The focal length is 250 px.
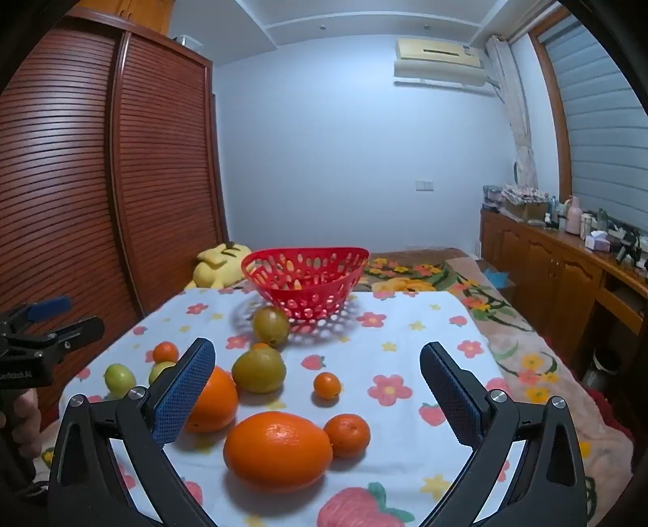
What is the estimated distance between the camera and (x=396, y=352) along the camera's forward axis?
0.341 m

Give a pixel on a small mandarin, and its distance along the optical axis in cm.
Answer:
[347, 435], 18.6 cm

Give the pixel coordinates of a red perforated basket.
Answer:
[306,280]

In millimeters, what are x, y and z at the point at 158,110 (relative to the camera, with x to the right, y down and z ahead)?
(-723, -716, 788)

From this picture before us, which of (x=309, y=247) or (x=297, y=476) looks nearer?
(x=297, y=476)

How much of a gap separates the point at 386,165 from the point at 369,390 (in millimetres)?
2077

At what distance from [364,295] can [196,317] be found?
14.16 inches

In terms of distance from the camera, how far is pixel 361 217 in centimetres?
219.6

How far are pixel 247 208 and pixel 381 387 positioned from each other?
7.662ft

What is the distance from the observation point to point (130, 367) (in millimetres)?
310

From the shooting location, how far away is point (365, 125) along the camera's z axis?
1.887 m

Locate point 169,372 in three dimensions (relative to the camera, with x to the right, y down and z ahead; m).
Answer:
(-0.054, 0.038, 0.075)

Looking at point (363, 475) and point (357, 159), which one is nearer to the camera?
point (363, 475)

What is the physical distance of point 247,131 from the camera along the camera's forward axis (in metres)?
2.072

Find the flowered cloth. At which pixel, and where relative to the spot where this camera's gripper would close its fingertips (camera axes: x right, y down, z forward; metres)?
[405, 324], offset (0.151, 0.060, 0.276)

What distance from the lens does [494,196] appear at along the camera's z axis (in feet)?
5.457

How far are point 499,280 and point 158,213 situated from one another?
213.2cm

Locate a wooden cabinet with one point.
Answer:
(567,264)

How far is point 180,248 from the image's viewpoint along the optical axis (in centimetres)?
106.5

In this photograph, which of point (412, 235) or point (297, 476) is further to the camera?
point (412, 235)

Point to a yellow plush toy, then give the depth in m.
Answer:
(221, 264), 1.140 m

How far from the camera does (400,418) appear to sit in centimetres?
22.9
